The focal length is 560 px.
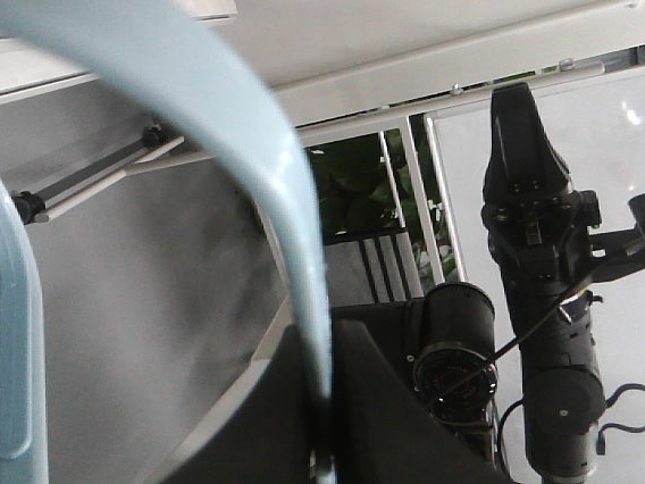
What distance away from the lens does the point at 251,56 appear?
147.0cm

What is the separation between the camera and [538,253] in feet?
1.263

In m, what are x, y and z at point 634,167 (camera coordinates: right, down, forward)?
(0.617, -0.148, 1.116)

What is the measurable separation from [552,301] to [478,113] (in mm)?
824

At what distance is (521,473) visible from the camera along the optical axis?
48.4cm

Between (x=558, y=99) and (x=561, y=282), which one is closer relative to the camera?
(x=561, y=282)

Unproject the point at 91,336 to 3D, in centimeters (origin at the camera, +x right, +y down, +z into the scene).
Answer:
(-57.0, 23.4, 140.6)

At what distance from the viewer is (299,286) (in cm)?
8.9

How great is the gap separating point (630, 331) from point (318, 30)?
1013 mm

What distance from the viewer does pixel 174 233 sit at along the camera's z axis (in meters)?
1.764

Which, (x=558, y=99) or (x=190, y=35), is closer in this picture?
(x=190, y=35)

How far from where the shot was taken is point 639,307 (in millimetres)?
1211

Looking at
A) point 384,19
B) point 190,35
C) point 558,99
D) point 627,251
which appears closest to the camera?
point 190,35

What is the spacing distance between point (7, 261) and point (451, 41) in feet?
4.531

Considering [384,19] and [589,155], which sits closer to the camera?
[589,155]

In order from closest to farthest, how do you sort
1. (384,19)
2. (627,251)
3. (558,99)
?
(627,251) < (558,99) < (384,19)

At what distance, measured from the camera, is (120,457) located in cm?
147.2

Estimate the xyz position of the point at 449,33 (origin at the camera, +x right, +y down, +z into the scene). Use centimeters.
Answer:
(32.0, -52.8, 140.9)

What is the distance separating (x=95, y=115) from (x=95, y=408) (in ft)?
2.457

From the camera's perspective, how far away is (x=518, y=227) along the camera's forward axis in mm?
392

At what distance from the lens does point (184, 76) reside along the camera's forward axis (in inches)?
2.67

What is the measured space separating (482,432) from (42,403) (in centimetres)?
32.8

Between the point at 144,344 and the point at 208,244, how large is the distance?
46.6cm
